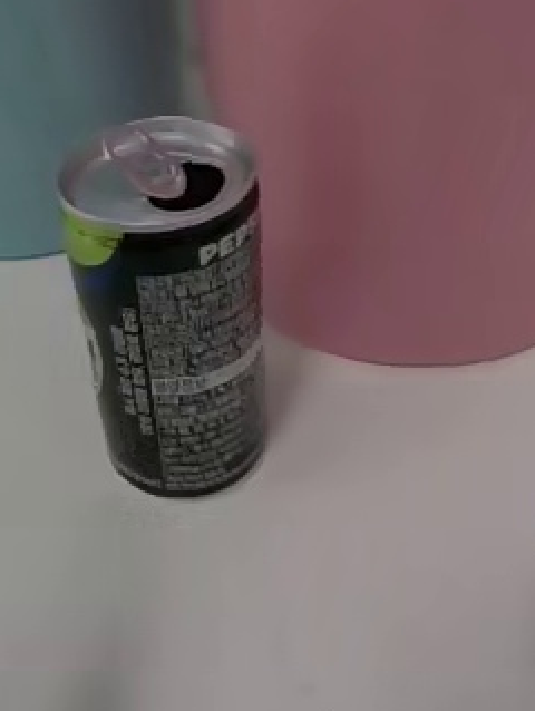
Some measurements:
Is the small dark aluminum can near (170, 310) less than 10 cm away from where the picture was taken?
Nope.

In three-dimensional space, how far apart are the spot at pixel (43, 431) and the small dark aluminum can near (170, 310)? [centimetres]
My estimate is 9.8 cm.

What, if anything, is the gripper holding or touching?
No gripper is visible in the picture, and nothing is seen being held or touched by one.

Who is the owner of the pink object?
The owner of the pink object cannot be determined from the photo.

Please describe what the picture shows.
The picture shows an opened dark Pepsi can with a patch of lime green standing on a pale surface, with a large pink object and a teal object behind it.

